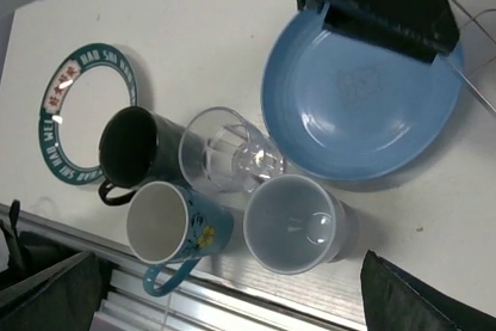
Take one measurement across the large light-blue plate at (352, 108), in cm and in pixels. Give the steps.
True size ≈ 19.1 cm
Edges: (262, 81), (443, 124)
Apparent size = √((443 - 262)² + (124 - 81)²) = 186 px
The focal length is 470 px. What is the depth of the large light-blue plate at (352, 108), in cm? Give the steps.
Depth = focal length × true size / apparent size = 470 × 19.1 / 186 = 48.3 cm
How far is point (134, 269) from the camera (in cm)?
60.7
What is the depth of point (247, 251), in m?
0.526
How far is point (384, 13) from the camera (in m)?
0.260
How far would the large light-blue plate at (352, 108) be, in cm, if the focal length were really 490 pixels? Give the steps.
Depth = focal length × true size / apparent size = 490 × 19.1 / 186 = 50.3 cm
